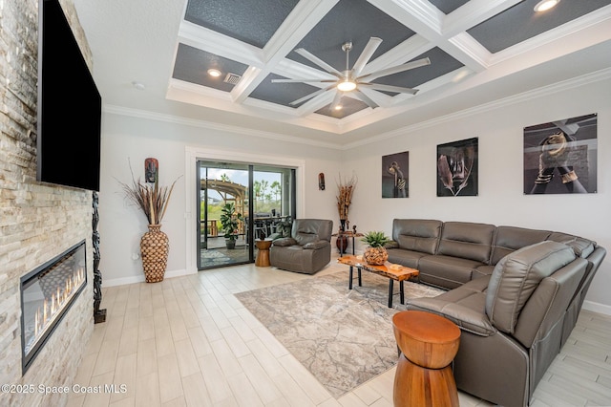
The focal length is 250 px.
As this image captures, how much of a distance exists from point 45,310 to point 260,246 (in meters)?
3.67

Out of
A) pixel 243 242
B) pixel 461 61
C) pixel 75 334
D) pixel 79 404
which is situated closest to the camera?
pixel 79 404

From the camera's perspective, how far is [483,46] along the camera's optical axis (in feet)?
9.82

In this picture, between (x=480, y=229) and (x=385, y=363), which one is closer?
(x=385, y=363)

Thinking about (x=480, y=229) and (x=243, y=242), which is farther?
(x=243, y=242)

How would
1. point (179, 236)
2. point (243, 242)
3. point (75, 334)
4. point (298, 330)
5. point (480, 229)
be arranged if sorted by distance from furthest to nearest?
1. point (243, 242)
2. point (179, 236)
3. point (480, 229)
4. point (298, 330)
5. point (75, 334)

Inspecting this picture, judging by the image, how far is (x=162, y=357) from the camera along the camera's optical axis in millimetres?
2141

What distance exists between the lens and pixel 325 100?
14.1 ft

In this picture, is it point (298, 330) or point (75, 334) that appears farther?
point (298, 330)

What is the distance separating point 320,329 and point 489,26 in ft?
11.9

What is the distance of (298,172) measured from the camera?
19.8ft

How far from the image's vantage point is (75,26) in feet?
6.72

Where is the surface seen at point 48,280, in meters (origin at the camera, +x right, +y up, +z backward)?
(-1.60, -0.48, -1.57)

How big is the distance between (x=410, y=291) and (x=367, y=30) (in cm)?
336

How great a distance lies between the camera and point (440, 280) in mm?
3611

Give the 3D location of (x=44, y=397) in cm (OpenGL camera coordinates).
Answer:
(-136, -101, -131)

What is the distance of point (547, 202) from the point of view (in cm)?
342

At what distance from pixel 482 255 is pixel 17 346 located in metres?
4.60

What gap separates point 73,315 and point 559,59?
17.2 ft

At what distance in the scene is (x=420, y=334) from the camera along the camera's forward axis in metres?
1.50

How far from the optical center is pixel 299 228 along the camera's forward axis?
5477mm

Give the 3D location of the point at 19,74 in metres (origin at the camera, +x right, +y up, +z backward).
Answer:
(-1.33, 0.60, -1.17)

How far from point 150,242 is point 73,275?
6.86ft
